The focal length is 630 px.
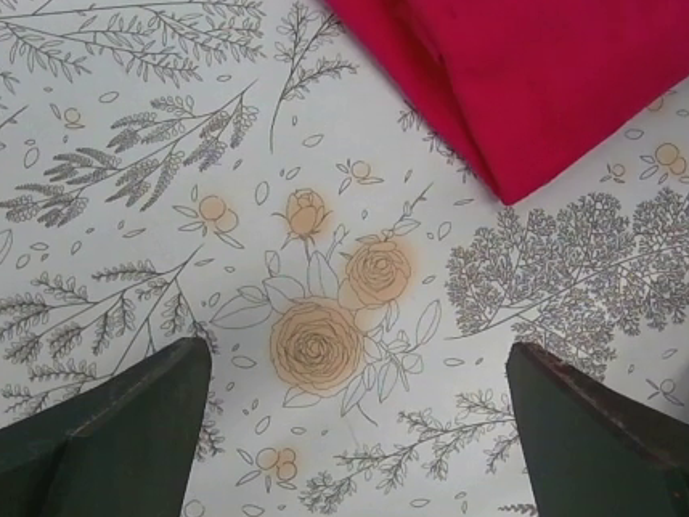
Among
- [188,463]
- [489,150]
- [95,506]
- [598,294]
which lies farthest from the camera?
[598,294]

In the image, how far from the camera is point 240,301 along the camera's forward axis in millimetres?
264

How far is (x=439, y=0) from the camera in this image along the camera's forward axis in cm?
24.7

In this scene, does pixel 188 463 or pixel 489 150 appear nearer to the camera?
pixel 188 463

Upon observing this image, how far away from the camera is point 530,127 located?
25.7cm

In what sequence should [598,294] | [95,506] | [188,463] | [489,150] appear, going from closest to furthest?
1. [95,506]
2. [188,463]
3. [489,150]
4. [598,294]

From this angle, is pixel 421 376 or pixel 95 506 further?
pixel 421 376

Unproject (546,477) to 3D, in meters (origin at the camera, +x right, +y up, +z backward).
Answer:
(0.039, -0.043, -0.119)

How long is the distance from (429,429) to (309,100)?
0.149m

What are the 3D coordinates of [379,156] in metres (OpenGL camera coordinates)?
(0.015, 0.043, -0.269)

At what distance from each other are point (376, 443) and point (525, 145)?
0.140 metres

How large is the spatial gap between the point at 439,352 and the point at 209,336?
97mm

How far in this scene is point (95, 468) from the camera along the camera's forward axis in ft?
0.293

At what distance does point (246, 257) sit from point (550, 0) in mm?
163

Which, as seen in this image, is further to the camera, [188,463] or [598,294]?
[598,294]

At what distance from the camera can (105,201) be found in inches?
10.25

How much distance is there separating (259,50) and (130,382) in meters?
0.189

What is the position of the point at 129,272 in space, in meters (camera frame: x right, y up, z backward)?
(-0.088, -0.006, -0.260)

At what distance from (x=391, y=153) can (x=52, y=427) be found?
201mm

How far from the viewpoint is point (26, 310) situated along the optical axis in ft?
0.842

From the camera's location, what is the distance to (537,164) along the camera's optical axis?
0.259 metres

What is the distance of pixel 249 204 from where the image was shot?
26.5cm

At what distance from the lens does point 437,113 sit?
0.264m
